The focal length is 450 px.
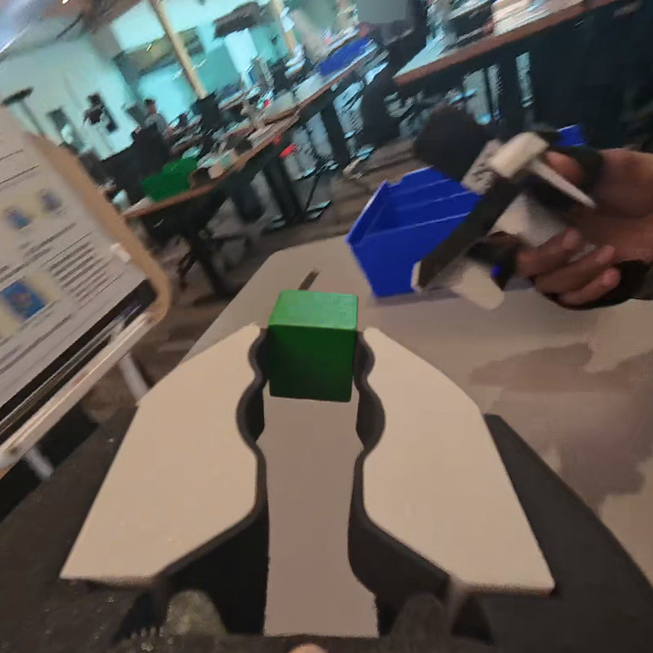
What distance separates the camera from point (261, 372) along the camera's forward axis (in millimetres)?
120

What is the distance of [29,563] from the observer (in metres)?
0.059

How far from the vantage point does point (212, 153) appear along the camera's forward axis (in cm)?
319.9

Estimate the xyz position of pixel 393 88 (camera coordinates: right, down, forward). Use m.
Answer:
(0.590, -2.100, 4.240)

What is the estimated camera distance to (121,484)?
0.238 feet

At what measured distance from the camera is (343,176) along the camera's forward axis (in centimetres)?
421.7

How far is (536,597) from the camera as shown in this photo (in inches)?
2.35

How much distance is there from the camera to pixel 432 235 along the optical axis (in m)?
0.576

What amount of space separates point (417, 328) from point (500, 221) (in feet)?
0.836

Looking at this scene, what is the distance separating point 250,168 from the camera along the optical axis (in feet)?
9.074

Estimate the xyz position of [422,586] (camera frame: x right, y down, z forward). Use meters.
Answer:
(0.014, 0.038, 0.063)

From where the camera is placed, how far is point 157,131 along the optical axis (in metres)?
4.376

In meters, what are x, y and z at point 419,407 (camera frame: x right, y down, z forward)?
(0.020, 0.018, 0.095)

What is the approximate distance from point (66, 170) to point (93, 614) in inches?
21.43
